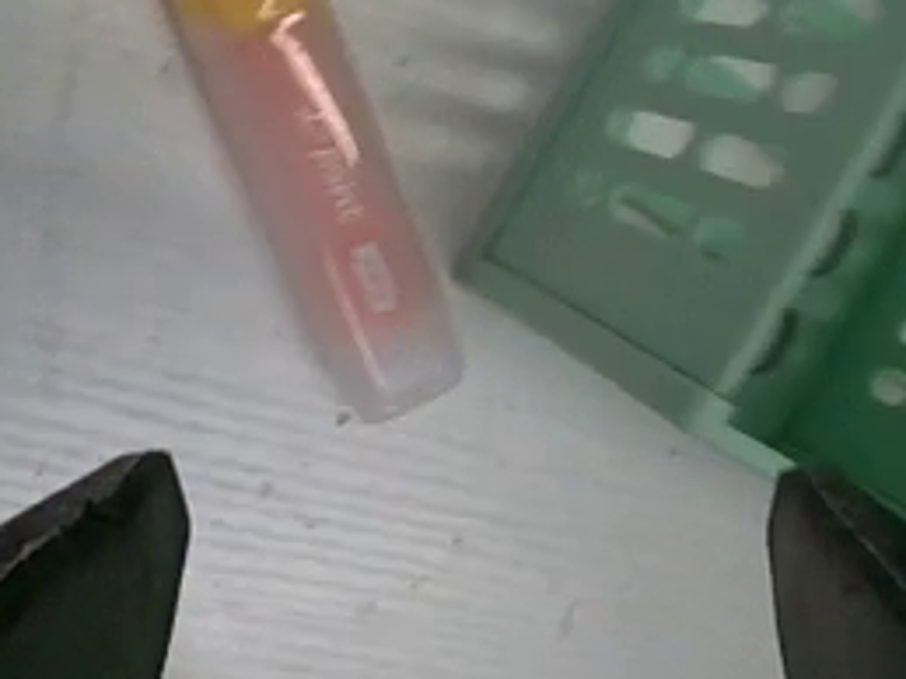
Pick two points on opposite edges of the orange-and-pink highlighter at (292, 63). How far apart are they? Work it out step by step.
Real span ≈ 2.5 cm
Edges: (205, 98), (345, 43)
Span in pixels = √((345 - 205)² + (98 - 43)²) = 150 px
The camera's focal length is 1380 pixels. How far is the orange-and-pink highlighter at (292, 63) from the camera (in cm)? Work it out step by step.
Distance from the camera = focal length × real span / span in pixels = 1380 × 2.5 / 150 = 23.0 cm
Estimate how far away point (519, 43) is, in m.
0.250
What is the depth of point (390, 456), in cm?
26.2
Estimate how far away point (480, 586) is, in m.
0.277
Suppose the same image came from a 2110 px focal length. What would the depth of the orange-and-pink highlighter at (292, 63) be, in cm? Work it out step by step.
Distance from the camera = focal length × real span / span in pixels = 2110 × 2.5 / 150 = 35.2 cm
